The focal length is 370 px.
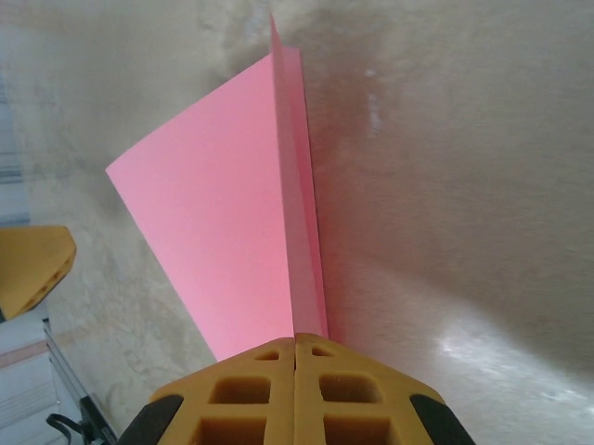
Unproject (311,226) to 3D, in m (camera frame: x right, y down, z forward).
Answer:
(0.006, 0.002, 0.133)

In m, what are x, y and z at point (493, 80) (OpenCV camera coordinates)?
(0.046, -0.033, 0.085)

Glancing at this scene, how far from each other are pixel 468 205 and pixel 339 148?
0.044m

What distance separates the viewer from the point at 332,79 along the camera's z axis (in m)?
0.116

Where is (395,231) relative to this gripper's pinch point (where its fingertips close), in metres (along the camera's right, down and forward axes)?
(0.030, -0.031, 0.017)

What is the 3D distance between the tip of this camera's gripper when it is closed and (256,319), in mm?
73

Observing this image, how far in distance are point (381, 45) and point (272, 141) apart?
49 millimetres

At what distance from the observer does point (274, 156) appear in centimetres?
13.3

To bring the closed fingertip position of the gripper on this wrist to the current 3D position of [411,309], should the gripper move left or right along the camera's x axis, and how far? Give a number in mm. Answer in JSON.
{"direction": "right", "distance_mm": 35}

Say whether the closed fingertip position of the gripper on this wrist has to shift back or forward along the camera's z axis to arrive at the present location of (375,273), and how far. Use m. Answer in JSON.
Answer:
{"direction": "forward", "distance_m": 0.025}

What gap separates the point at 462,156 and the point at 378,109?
0.028m

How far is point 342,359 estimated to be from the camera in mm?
77

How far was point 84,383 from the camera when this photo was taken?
475 mm

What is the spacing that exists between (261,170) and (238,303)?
0.068 m

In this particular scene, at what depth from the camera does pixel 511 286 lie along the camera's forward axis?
0.090 metres

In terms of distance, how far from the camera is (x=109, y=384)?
385 mm

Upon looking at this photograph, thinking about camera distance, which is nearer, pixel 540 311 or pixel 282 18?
pixel 540 311

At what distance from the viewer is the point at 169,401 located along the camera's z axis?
0.061 metres

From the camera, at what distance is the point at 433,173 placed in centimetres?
9.9

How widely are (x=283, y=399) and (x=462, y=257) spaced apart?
0.062 meters

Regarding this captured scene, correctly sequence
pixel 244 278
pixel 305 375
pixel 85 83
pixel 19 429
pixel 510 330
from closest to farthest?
pixel 305 375 < pixel 510 330 < pixel 244 278 < pixel 85 83 < pixel 19 429

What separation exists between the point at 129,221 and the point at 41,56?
8.20 inches

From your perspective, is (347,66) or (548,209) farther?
(347,66)

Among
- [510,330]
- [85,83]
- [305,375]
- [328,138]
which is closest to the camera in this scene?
[305,375]

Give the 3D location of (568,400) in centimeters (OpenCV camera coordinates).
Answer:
(6.5, 4.3, 8.6)

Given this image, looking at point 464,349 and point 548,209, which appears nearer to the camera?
point 548,209

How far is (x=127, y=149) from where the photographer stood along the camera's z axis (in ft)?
0.773
